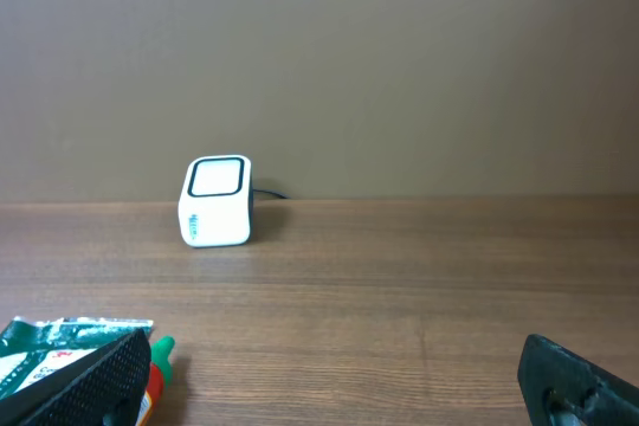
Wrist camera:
Along the gripper frame's vertical axis, how far is the bottle from where the gripper points?
Options: up 0.166m | down 0.166m
-> down 0.166m
What's the depth of the long green packet in this frame?
Options: 0.346m | 0.714m | 1.475m | 3.046m
-> 0.346m
How far does the long green packet sit to either side of the jaws?
Options: left 0.272m | right 0.272m
-> left 0.272m
How far should I advance the hand so its fingertips are level with the bottle?
Options: 0.144m | 0.069m
-> 0.144m
I need to center on the bottle. Shift left or right?
Options: right | left
-> left
